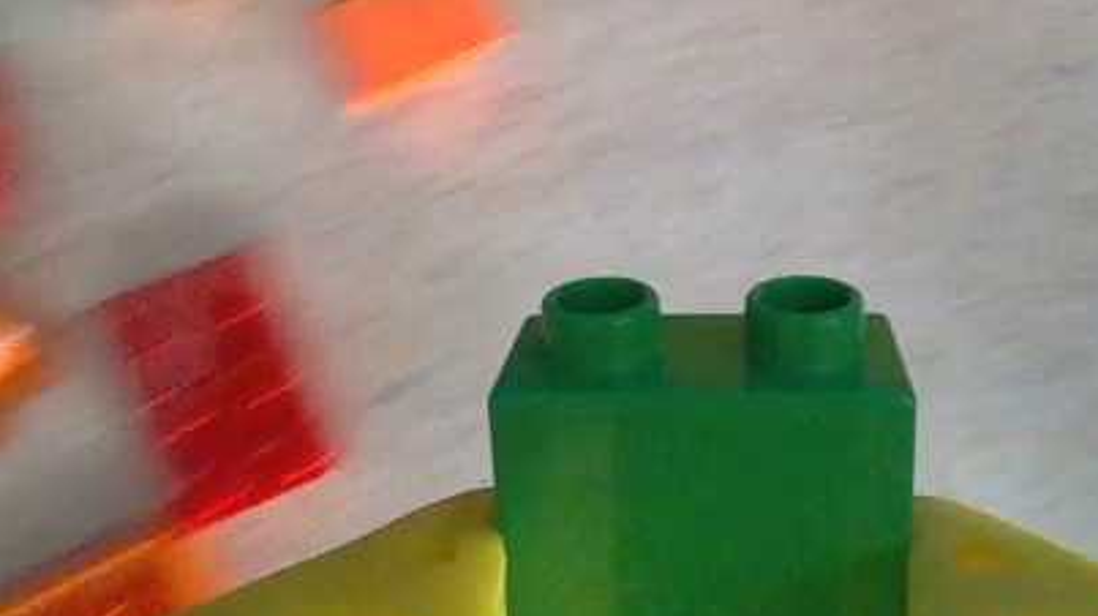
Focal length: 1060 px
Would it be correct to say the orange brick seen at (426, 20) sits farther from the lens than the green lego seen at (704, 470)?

Yes

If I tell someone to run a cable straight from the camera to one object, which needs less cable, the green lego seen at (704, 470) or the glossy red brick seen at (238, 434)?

The green lego

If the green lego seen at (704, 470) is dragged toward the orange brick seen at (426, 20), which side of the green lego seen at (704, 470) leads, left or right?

Left

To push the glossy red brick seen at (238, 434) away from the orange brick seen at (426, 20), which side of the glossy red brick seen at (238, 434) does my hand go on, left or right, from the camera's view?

Right

